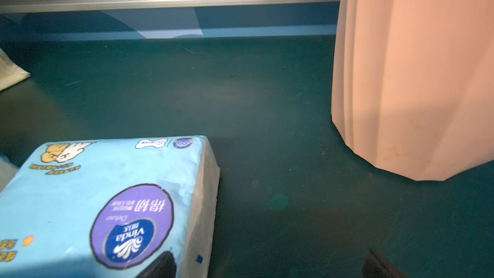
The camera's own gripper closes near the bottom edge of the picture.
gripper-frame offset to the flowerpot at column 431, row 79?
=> right: 95 mm, up: 75 mm and forward: 56 mm
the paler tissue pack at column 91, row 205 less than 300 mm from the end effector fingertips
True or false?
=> true
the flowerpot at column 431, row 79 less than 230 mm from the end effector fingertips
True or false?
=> true
